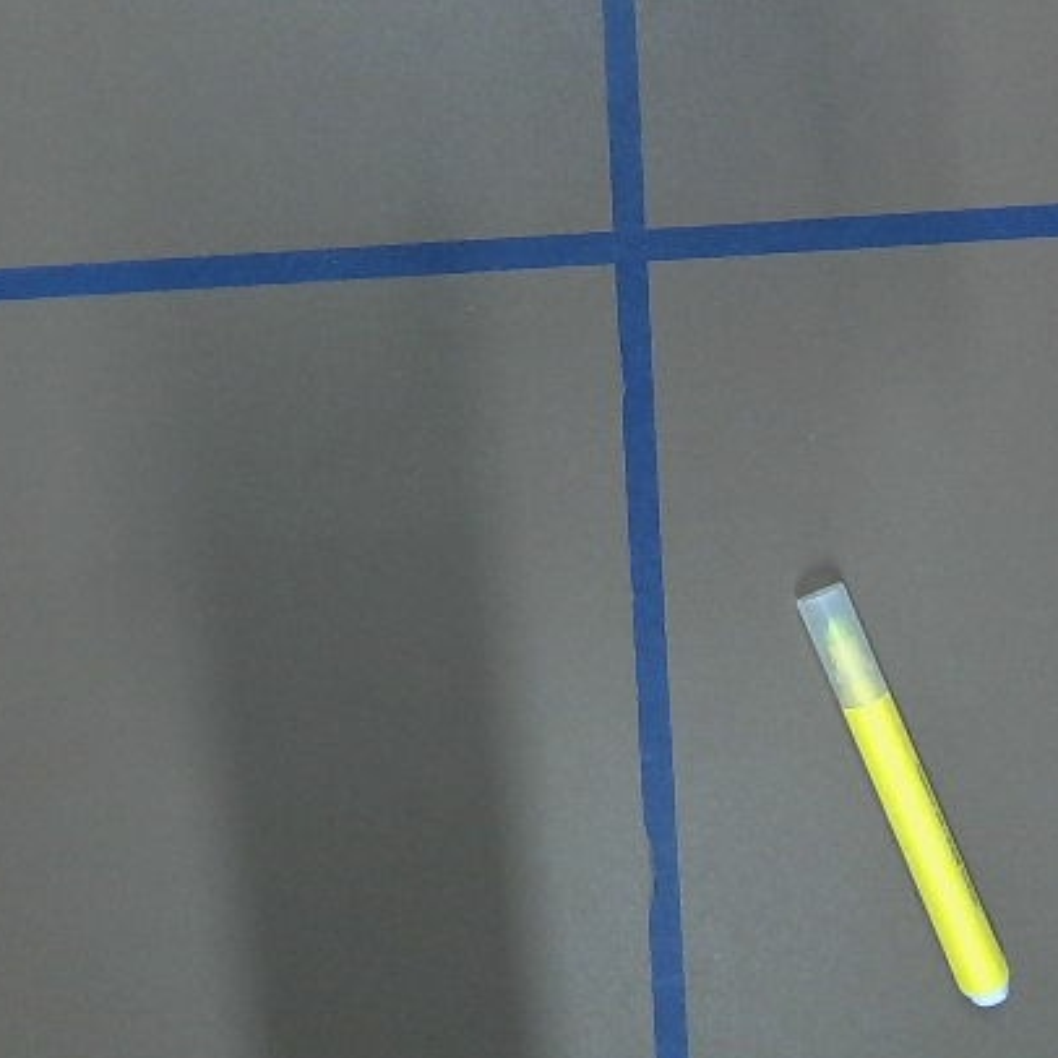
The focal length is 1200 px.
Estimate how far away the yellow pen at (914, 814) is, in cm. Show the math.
Actual size ≈ 13.9 cm
Edges: (820, 589), (994, 1004)
Size in pixels = sqrt((994 - 820)^2 + (1004 - 589)^2) = 450 px
Distance from the camera = focal length * actual size / size in pixels = 1200 * 13.9 / 450 = 37.1 cm
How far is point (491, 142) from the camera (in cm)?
37.4
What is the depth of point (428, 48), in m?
0.38
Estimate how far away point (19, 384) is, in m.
0.38
